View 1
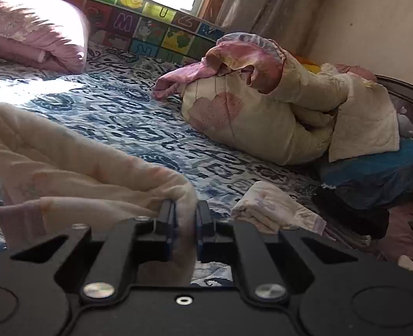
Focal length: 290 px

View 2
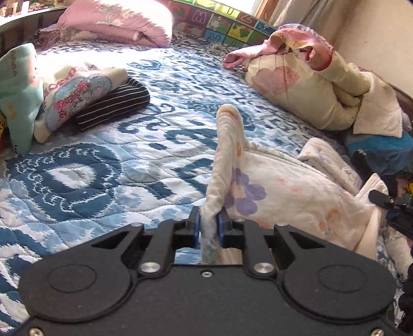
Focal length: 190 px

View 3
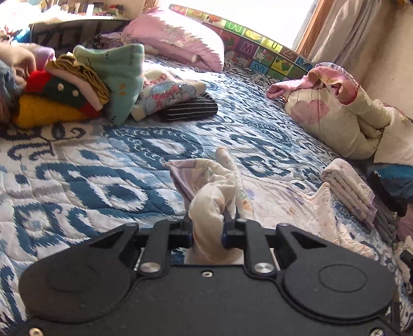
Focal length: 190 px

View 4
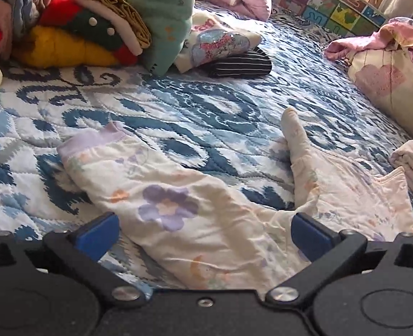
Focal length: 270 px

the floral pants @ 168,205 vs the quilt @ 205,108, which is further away quilt
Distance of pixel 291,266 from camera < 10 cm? no
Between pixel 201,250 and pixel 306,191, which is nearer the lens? pixel 201,250
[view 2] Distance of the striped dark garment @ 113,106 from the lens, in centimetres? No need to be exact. 32
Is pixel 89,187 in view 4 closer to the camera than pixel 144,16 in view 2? yes
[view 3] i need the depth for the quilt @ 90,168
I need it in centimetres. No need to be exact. 26
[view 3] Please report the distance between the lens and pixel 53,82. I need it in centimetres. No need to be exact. 24
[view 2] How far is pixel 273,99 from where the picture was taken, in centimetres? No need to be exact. 79
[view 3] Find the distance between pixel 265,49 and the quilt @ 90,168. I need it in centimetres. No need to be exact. 164
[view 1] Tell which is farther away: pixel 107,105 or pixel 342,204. pixel 107,105
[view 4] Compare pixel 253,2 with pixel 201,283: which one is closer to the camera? pixel 201,283
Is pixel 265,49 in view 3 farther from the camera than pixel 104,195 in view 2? yes
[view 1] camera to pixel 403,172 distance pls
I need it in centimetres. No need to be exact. 82
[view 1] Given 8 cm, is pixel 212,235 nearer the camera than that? no
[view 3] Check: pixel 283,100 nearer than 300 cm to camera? yes
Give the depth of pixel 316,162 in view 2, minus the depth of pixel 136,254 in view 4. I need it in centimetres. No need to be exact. 20
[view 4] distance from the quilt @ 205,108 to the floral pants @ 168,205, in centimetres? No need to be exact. 21
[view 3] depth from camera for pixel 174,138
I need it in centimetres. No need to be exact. 39
